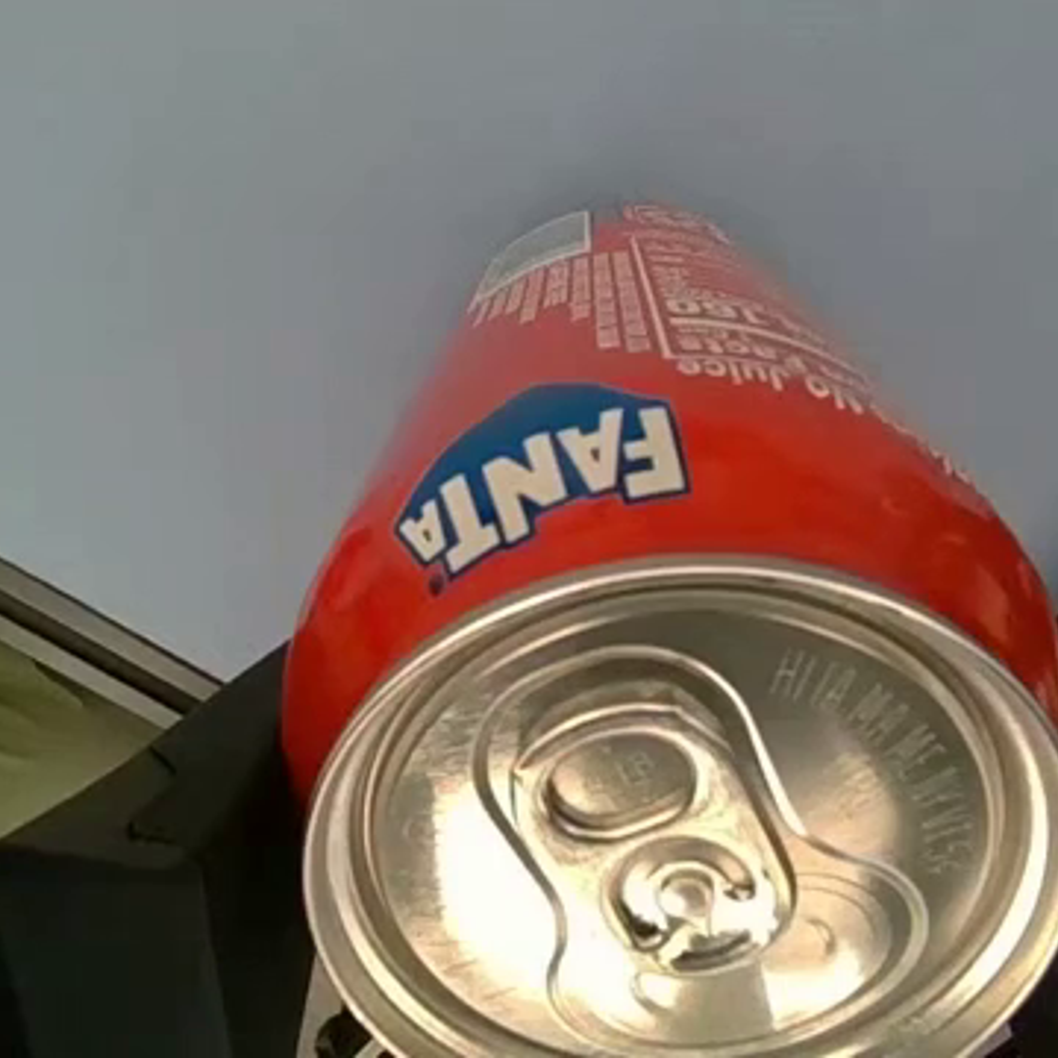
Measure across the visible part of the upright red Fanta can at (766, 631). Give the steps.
Physical span ≈ 5.9 cm
Opposite edges: (295, 631), (1056, 631)
Span in the image = 1056 − 295 = 761 px
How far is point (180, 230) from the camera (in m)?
0.178
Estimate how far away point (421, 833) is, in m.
0.070
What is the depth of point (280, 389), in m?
0.190
